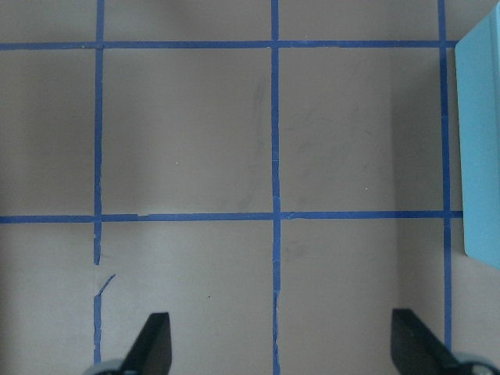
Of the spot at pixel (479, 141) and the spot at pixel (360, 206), the spot at pixel (479, 141) is higher.
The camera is 50 cm above the table.
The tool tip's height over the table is 34 cm.
